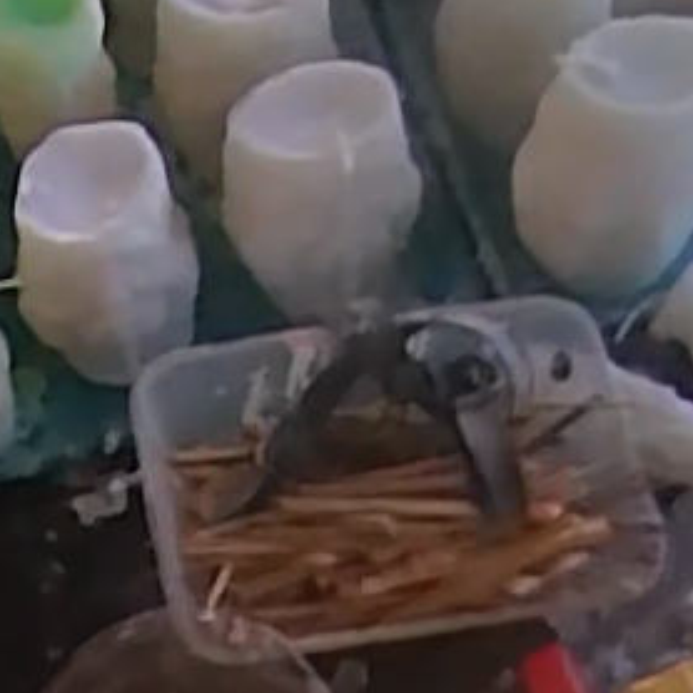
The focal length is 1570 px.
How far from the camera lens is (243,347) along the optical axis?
572 millimetres

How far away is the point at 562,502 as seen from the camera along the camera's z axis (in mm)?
546

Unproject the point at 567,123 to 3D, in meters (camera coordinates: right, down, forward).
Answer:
(0.086, -0.087, 0.636)

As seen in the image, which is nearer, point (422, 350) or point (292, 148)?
point (422, 350)

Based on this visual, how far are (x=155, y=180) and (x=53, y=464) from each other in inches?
5.14

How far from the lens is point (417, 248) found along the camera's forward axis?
0.732 m

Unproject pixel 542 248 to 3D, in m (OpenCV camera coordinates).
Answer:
(0.081, -0.041, 0.675)

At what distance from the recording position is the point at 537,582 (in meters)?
0.539

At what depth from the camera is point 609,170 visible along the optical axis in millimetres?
634

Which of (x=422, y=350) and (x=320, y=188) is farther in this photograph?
(x=320, y=188)

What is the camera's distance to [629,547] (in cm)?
53.9

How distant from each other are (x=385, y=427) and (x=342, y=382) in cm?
2.8

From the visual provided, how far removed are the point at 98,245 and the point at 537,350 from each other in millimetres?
173

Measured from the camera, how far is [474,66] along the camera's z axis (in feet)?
2.333

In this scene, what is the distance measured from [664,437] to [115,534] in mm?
213

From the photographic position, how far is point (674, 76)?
61.8 centimetres

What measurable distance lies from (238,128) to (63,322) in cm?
11.1

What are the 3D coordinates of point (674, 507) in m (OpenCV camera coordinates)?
(0.116, 0.057, 0.568)

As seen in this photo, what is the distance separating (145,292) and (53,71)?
0.375 feet

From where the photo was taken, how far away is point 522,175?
0.666 metres
